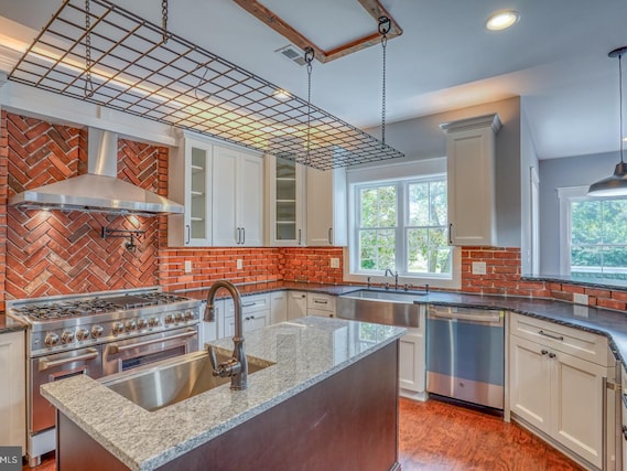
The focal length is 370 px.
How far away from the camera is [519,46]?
8.16 ft

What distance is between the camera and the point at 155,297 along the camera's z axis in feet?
10.2

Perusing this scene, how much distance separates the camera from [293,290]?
4.03 meters

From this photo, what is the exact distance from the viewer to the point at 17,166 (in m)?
2.61

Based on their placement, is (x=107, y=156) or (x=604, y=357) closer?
(x=604, y=357)

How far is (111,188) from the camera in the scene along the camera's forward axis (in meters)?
2.86

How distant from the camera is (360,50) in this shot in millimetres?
2445

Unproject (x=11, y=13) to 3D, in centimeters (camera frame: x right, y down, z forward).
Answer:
(-170, -125, 202)

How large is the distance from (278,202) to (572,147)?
13.0ft

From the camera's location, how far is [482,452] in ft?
8.06

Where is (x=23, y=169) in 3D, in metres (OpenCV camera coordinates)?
(-2.13, -0.49, 2.64)

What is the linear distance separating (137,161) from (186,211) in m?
0.64

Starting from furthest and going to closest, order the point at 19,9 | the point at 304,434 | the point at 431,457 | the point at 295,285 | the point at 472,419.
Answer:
the point at 295,285, the point at 472,419, the point at 431,457, the point at 19,9, the point at 304,434

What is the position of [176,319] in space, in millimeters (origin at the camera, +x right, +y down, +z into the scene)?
(-1077, 658, 2874)

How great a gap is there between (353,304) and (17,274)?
2.70 metres

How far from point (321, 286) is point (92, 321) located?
2426 millimetres

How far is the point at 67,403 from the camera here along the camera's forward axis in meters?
1.07

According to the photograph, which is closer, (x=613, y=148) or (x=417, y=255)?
(x=417, y=255)

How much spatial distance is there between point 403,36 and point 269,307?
108 inches

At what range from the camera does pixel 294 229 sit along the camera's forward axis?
4.30 meters

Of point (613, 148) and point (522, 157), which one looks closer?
point (522, 157)

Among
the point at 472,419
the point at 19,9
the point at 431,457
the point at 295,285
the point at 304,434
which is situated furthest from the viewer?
the point at 295,285

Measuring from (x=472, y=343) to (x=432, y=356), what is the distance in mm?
356
